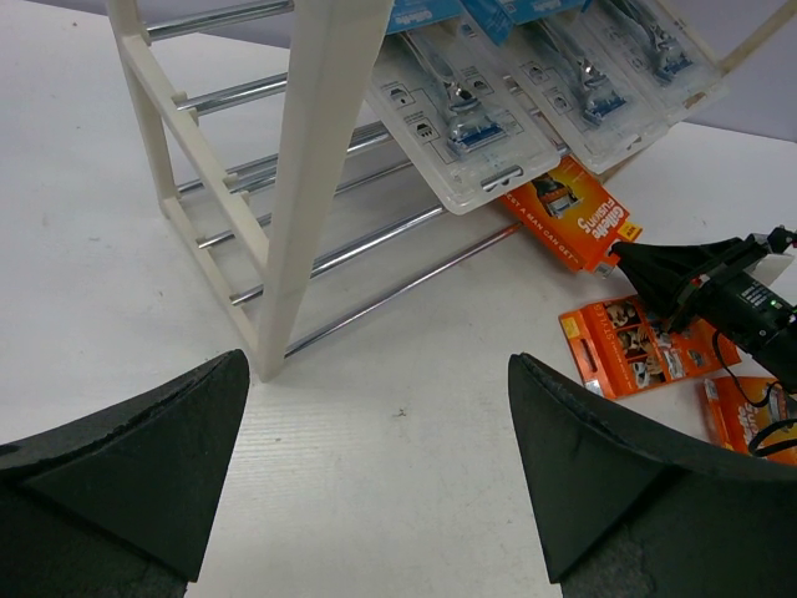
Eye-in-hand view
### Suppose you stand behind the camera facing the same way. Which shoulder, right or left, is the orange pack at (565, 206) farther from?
left

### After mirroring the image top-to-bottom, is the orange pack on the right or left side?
right

